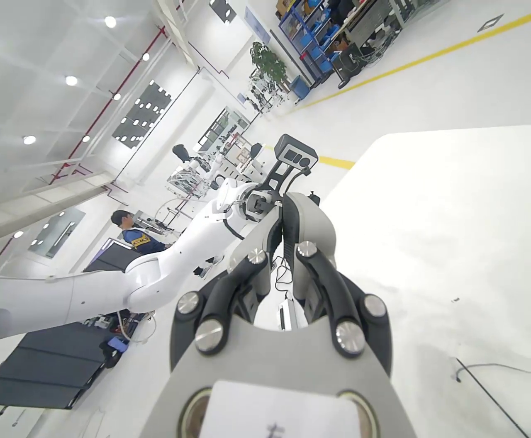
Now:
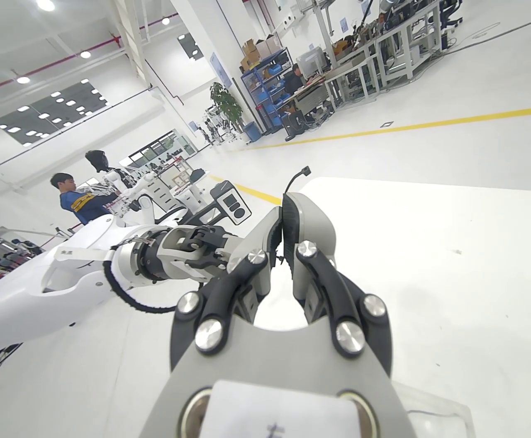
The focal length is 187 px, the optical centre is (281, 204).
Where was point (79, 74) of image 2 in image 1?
[147, 77]
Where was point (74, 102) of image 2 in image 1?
[150, 104]
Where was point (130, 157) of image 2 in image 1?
[199, 143]
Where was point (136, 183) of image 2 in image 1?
[211, 167]
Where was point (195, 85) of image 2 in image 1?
[235, 51]
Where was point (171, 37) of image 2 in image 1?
[204, 6]
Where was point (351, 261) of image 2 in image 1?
[432, 230]
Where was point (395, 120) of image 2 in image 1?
[505, 13]
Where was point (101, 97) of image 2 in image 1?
[166, 93]
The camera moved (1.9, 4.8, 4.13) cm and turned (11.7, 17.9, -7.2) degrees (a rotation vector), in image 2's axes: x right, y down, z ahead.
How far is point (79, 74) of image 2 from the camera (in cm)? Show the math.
Match in image 1: (147, 77)
Lens distortion: small
Without the rotation = (147, 77) rotated by (-11.7, -17.9, 7.2) degrees = (81, 77)
Disparity in y = 77 - 74 = 3 px, too small to triangulate
Estimated depth ~ 484.3 cm
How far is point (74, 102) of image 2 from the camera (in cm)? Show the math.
Match in image 1: (150, 104)
Lens distortion: small
Without the rotation = (150, 104) rotated by (-11.7, -17.9, 7.2) degrees = (75, 105)
Disparity in y = 105 - 102 = 3 px, too small to triangulate
Estimated depth ~ 491.6 cm
